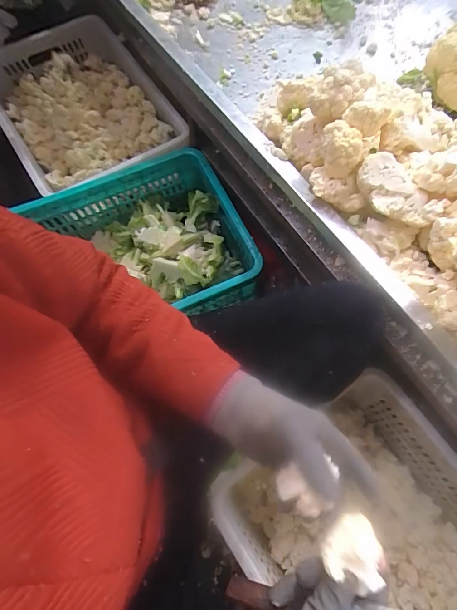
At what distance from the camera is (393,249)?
473mm

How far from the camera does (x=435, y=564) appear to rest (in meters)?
0.604

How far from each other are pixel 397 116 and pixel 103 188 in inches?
23.53

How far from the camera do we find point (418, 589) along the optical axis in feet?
1.950

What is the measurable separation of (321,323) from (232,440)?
0.173 meters

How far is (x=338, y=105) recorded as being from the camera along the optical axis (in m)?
0.472

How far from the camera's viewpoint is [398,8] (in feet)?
2.600

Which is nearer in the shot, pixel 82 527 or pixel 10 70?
pixel 82 527

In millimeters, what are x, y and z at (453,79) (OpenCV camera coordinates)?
(418, -417, 594)

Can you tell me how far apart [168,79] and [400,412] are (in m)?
0.789

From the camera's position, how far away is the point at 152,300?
0.373 m

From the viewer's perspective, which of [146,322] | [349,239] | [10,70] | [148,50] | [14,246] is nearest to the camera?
[14,246]

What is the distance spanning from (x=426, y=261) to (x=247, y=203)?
418 millimetres

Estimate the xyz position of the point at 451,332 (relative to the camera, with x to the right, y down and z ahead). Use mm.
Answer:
(297, 38, 417)

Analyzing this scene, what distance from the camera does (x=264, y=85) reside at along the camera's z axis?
2.406 ft

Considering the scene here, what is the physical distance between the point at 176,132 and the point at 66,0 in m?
0.687

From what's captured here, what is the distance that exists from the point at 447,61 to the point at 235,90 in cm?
40.3

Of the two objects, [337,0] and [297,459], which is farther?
[337,0]

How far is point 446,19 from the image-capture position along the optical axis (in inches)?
30.32

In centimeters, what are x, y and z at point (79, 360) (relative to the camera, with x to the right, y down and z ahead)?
(-9.2, 3.6, 23.5)

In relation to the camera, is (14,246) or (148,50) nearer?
(14,246)

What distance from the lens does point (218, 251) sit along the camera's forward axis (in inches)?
30.18

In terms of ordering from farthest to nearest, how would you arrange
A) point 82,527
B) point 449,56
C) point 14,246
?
point 449,56 → point 14,246 → point 82,527
